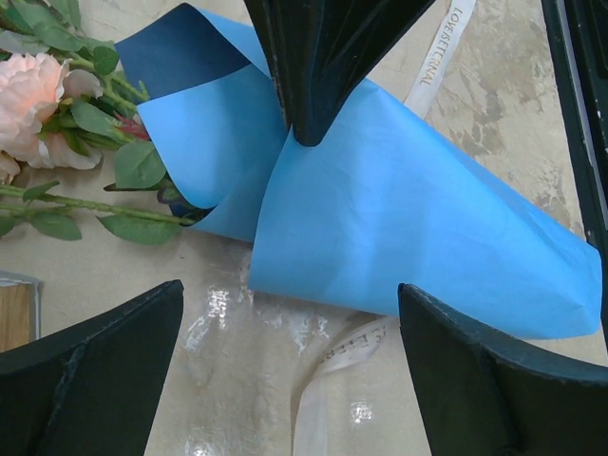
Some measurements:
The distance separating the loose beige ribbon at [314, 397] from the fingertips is 15.3 centimetres.
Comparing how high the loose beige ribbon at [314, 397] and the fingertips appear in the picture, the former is lower.
